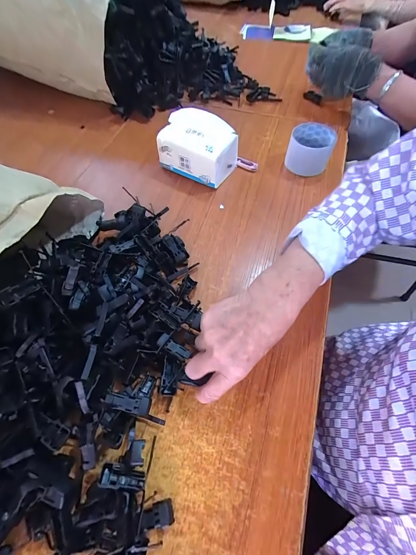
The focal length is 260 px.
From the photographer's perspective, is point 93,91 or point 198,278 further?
point 93,91

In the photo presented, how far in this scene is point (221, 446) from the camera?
0.303 meters

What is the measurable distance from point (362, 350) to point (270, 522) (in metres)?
0.255

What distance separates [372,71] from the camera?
1.730ft

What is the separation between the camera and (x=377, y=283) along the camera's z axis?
1.045 m

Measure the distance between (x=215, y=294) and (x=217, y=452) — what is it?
0.198 m

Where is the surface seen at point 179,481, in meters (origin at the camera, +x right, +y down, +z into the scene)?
(-0.031, 0.222, 0.286)

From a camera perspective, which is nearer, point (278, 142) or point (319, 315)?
point (319, 315)

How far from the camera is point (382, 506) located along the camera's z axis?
249 millimetres

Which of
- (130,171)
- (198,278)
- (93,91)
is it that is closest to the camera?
(198,278)

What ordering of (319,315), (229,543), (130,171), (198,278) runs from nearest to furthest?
(229,543) → (319,315) → (198,278) → (130,171)

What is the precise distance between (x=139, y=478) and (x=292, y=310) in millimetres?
239

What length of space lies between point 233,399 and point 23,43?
78.0 cm

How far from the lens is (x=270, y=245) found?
45.0 centimetres

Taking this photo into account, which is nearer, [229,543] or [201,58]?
[229,543]

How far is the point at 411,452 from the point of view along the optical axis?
237 millimetres

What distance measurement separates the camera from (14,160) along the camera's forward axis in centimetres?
61.4

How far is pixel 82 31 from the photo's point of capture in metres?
0.502

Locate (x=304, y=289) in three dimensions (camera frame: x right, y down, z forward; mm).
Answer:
(98, 12, 267)

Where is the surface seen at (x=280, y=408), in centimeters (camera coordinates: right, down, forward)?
(8.8, 16.1, 32.2)

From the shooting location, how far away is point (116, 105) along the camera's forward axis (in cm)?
60.9

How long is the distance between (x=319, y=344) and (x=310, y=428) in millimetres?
105

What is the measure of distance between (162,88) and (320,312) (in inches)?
25.81
